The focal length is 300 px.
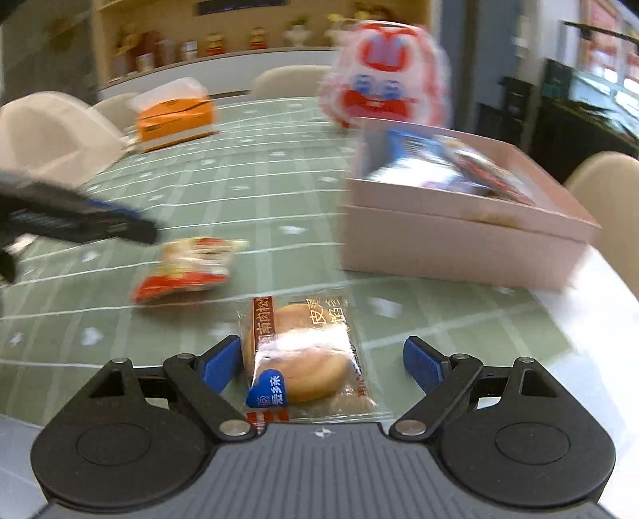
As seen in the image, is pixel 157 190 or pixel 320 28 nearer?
pixel 157 190

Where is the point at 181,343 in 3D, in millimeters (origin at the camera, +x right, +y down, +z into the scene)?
(-84, 44, 160)

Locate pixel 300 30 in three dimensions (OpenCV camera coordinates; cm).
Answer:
(-11.2, -121.7, 115.0)

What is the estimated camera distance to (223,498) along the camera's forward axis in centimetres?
3.5

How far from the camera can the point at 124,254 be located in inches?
8.80

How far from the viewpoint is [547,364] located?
0.470 feet

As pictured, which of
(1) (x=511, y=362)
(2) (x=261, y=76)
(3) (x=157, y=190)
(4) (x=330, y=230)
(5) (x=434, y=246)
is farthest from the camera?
(2) (x=261, y=76)

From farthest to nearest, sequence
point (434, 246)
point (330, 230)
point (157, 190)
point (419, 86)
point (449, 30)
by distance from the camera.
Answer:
1. point (449, 30)
2. point (419, 86)
3. point (157, 190)
4. point (330, 230)
5. point (434, 246)

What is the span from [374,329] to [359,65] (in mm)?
431

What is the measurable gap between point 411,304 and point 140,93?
1.541 m

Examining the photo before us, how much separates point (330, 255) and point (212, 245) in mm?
86

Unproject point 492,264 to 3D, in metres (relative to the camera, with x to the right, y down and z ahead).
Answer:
(0.119, -0.004, 0.187)

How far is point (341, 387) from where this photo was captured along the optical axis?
120 millimetres

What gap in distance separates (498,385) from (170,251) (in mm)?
200

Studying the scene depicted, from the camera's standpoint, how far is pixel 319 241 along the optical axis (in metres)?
0.235

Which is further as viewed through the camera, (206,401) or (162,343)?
(162,343)

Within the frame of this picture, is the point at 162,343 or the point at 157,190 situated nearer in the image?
the point at 162,343

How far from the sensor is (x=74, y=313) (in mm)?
169

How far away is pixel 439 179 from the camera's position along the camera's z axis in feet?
0.693

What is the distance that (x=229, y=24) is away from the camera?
1099 millimetres

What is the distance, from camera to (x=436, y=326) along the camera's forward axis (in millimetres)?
170

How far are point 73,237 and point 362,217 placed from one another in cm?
16.8

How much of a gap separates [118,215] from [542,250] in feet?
0.916
